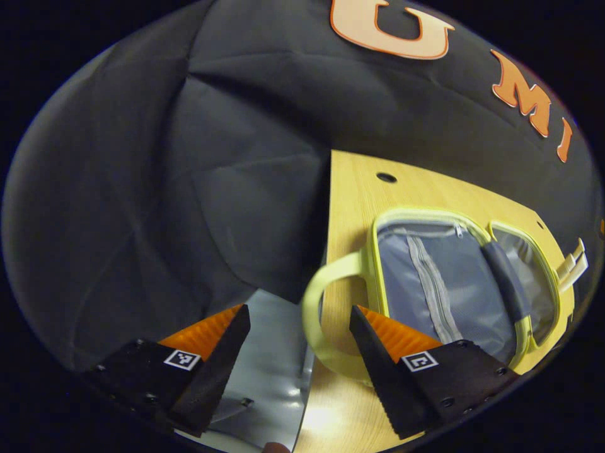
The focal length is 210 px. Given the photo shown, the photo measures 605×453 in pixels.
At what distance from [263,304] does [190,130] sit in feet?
2.825

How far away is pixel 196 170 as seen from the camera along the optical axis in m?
0.443

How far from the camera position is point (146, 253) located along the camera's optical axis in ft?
1.248

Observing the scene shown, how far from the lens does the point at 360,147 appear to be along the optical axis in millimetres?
514

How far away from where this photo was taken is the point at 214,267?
25.17 inches

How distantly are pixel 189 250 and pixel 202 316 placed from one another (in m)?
0.340

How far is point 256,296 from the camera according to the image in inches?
36.08

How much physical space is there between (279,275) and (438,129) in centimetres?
79.9

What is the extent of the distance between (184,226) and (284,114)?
1.412ft

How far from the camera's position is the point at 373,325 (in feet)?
0.377

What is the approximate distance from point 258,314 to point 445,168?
1.015 m

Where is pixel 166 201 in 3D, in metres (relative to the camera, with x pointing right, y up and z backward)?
(-0.325, 0.070, -0.402)

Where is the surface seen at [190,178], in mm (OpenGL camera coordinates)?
(-283, 138, -440)

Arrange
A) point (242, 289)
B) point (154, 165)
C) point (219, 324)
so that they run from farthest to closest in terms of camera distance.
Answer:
1. point (242, 289)
2. point (154, 165)
3. point (219, 324)

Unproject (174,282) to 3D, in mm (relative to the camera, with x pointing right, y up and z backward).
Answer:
(-380, -186, -492)

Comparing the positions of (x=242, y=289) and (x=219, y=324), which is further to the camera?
(x=242, y=289)

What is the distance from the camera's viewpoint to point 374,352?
0.092m

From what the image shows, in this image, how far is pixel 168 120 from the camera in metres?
0.305

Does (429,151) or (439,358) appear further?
(429,151)

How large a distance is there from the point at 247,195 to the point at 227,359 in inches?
20.36

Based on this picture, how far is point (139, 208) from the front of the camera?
334 millimetres

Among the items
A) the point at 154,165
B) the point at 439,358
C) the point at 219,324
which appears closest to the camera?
the point at 439,358

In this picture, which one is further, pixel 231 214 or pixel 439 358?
pixel 231 214
